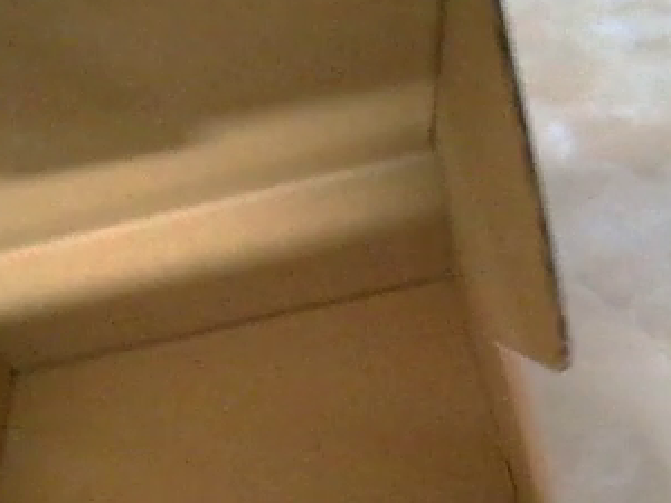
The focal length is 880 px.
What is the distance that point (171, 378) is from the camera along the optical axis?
10.17 inches

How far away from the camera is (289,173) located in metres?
0.218

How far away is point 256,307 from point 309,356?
2.2 centimetres

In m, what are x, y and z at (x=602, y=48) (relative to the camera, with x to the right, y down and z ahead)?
(0.093, -0.070, 0.311)

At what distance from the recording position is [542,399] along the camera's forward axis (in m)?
0.228

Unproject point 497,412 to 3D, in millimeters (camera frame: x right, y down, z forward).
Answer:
(41, 40, 216)

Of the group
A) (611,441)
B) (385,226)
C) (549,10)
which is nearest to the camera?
(611,441)

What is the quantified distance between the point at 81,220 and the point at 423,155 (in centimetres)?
8.5

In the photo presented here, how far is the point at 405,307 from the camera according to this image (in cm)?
25.7

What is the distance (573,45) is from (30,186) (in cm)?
20.2

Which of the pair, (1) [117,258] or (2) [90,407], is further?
(2) [90,407]

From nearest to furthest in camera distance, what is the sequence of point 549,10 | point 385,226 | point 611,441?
point 611,441
point 385,226
point 549,10

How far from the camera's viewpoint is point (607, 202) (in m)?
0.266

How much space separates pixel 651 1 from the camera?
1.052 feet

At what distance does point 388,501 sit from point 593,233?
0.334 ft

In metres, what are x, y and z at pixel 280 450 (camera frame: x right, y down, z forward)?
(-0.015, 0.054, 0.235)

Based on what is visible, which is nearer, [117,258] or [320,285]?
[117,258]

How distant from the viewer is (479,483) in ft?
0.708

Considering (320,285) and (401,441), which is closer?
(401,441)

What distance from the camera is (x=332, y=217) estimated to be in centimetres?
23.4

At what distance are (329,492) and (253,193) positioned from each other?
79 mm

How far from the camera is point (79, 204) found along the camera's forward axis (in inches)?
8.08

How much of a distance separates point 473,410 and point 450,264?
0.045 metres
